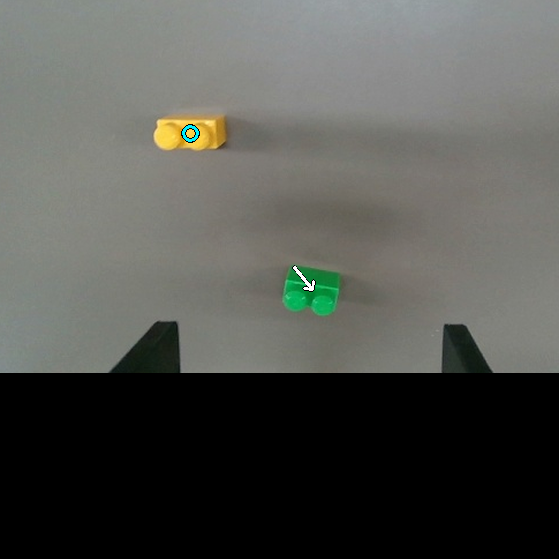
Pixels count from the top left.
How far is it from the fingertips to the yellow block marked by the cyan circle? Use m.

0.341 m

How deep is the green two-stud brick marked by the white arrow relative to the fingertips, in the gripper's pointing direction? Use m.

0.347 m

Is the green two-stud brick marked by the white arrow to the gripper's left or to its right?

left

